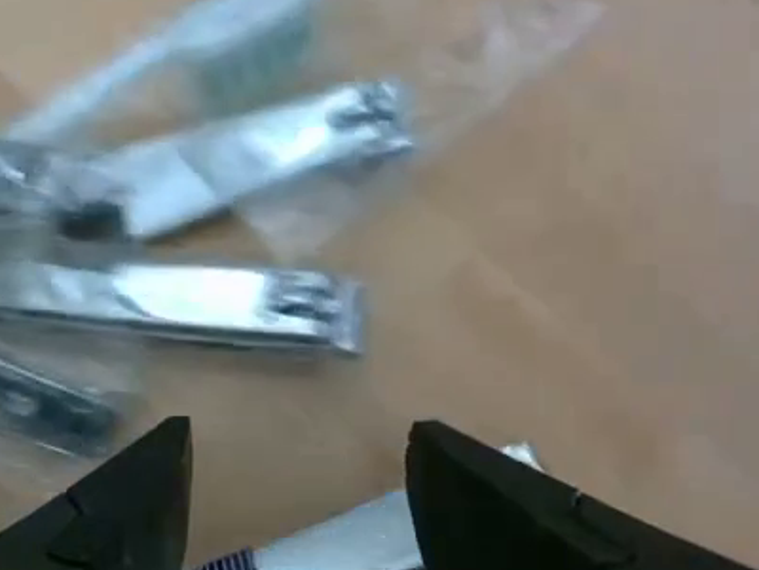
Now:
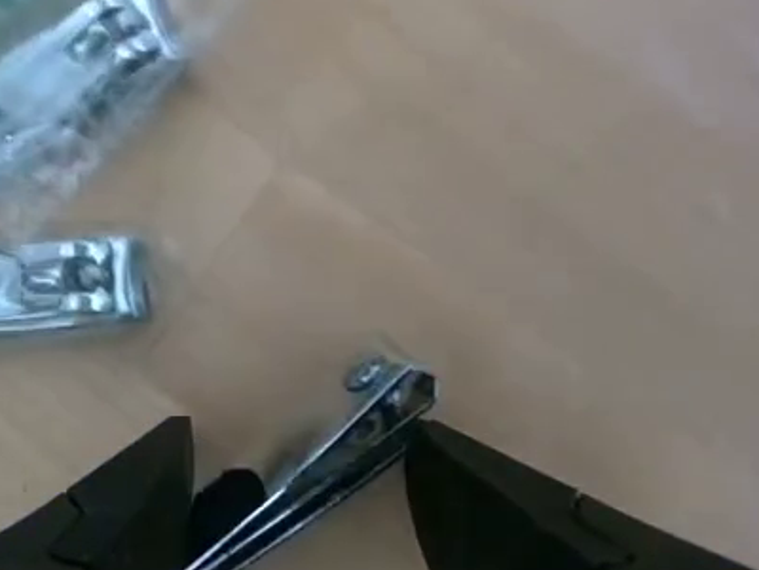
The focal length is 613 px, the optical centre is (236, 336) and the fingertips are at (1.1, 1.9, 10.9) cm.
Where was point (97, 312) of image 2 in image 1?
[324, 341]
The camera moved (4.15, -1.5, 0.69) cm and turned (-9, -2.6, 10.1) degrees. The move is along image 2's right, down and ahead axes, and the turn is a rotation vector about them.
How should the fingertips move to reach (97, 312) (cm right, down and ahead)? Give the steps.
Match in image 1: (324, 341)
Lens distortion: small
With the camera's turn undone = (324, 341) rotated by (9, 2.6, -10.1) degrees = (345, 226)
Parallax in x = 345 - 97 = 248 px
Pixels from centre = 345 - 236 = 109 px
Depth = (focal length × move right - pixels from centre × move ahead) / parallax = (613 × 4.15 - 109 × 0.69) / 248 = (2543.95 - 75.21) / 248 = 2468.74 / 248 = 10.0 cm
Right of the camera = (x - centre x) × depth / focal length = (97 - 236) × 10.0 / 613 = -2.3 cm
Down from the camera = (y - centre y) × depth / focal length = (312 - 336) × 10.0 / 613 = -0.4 cm
Offset = (right, down, depth) - fingertips = (-2.3, -0.4, 10.0) - (1.1, 1.9, 10.9) = (-3.4, -2.3, -0.9) cm
Between the fingers? no
